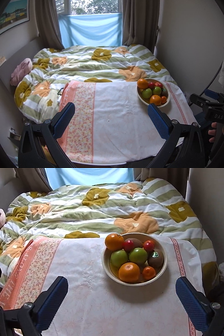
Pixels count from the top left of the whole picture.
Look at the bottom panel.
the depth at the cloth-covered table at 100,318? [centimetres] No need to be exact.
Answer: 29
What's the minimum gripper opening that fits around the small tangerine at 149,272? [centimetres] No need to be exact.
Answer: 4
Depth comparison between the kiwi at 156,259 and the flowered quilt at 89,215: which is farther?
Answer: flowered quilt
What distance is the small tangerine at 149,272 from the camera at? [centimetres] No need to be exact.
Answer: 33
